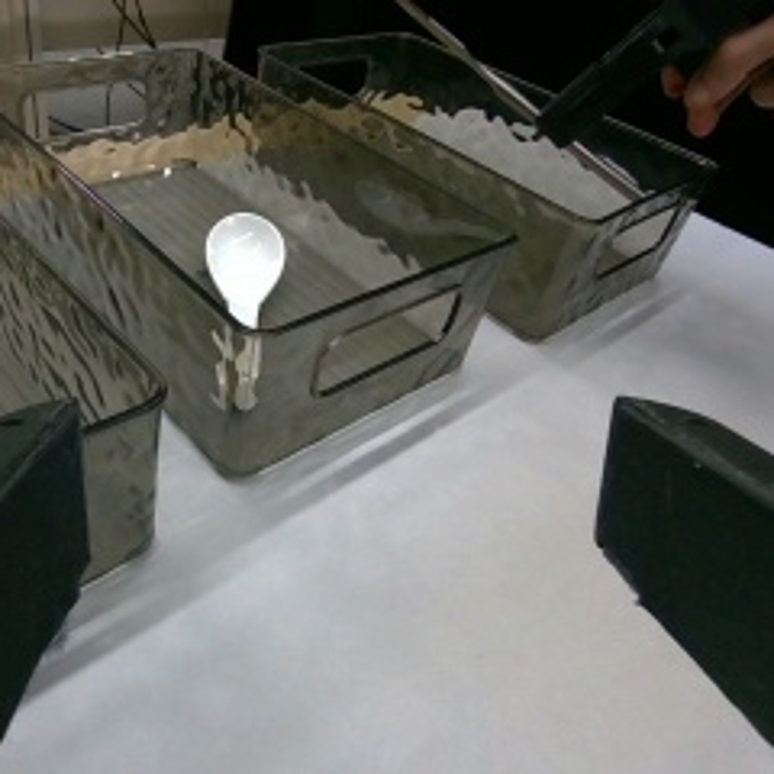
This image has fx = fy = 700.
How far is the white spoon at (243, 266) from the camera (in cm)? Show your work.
True size: about 4.3 cm
Endpoints: (204, 248), (277, 282)
Apparent size = sqrt((277 - 204)^2 + (282 - 248)^2) = 81 px
Depth = focal length * true size / apparent size = 700 * 4.3 / 81 = 37.2 cm
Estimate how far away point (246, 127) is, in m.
0.429
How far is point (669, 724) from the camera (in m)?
0.230
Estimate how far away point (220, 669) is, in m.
0.223
